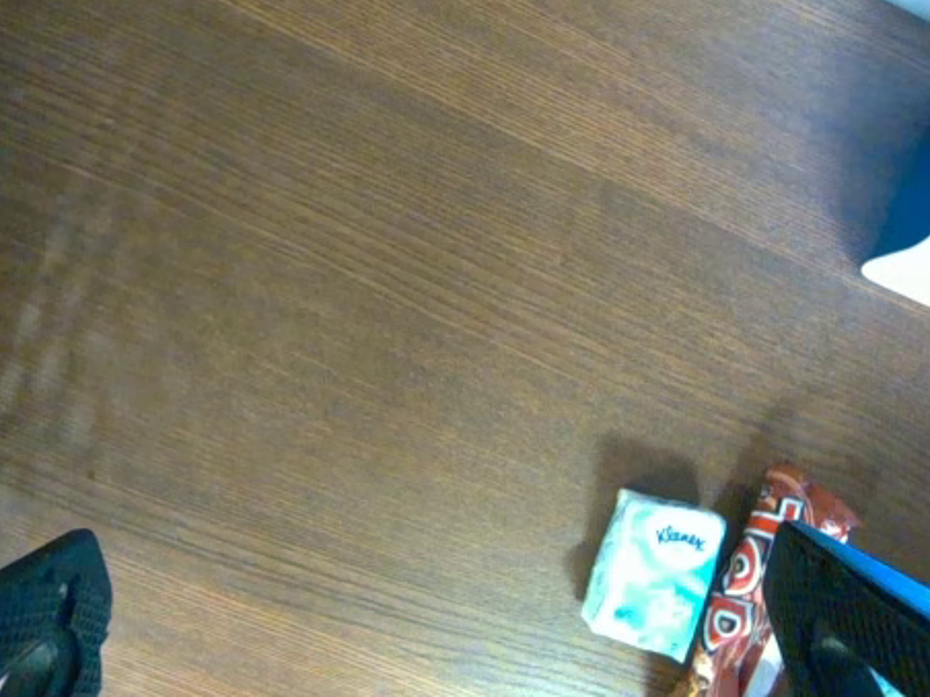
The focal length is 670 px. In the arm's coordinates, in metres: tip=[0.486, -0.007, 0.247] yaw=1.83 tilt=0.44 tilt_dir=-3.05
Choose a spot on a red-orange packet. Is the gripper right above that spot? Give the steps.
Red-orange packet: at (799, 500)
Where the gripper would land: (403, 383)
Error right in the picture: about 0.204 m
Error up in the picture: about -0.057 m
Picture right, in the arm's axes = (cos(yaw), sin(yaw)) = (cos(1.83), sin(1.83)) = (-0.256, 0.967)
Picture up, in the arm's axes = (-sin(yaw), cos(yaw)) = (-0.967, -0.256)
Move = error right * picture right + error up * picture up = 0.204 * (-0.256, 0.967) + (-0.057) * (-0.967, -0.256) = (0.003, 0.212) m
Target = tip + move = (0.486, -0.007) + (0.003, 0.212) = (0.489, 0.205) m
Length of the move = sqrt(0.003^2 + 0.212^2) = 0.212 m
Lined up (within 0.02 m)? 0.212 >= 0.02, so no
